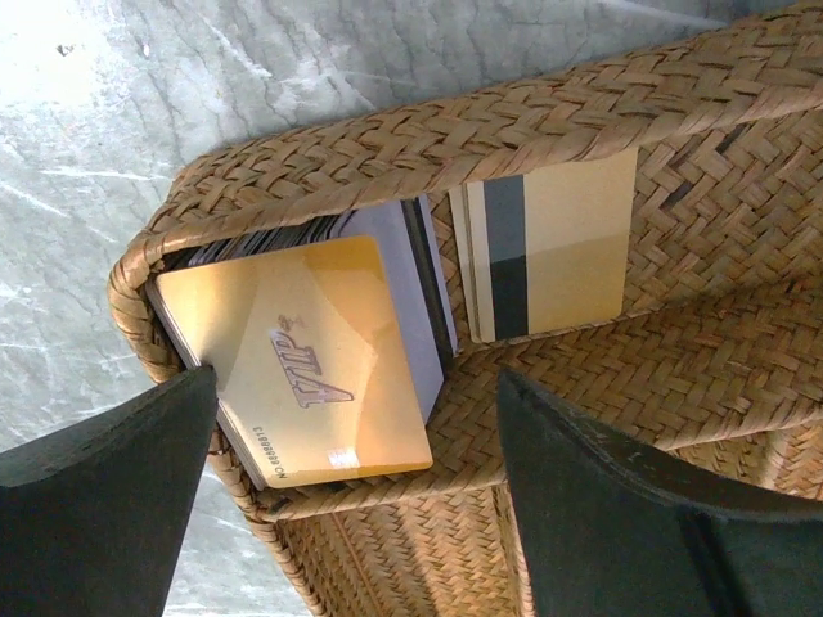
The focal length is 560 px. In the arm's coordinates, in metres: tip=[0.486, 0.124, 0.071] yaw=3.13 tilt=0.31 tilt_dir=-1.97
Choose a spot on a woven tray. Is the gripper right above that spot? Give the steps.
Woven tray: pixel (752, 366)
Where the gripper would land: (352, 372)
Gap right in the image ~ 0.129 m
Gap up in the image ~ -0.015 m
Image right, in the arm's axes = (cos(yaw), sin(yaw)) = (cos(3.13), sin(3.13)) = (-1.000, 0.012)
Image up, in the arm's axes = (-sin(yaw), cos(yaw)) = (-0.012, -1.000)
Move = gap right * image right + gap up * image up = 0.129 * (-1.000, 0.012) + (-0.015) * (-0.012, -1.000) = (-0.129, 0.017) m
Goal = tip + move = (0.486, 0.124) + (-0.129, 0.017) = (0.357, 0.141) m
Distance to move = sqrt((-0.129)**2 + 0.017**2) = 0.130 m
Lined up (within 0.02 m)? 0.130 >= 0.02, so no
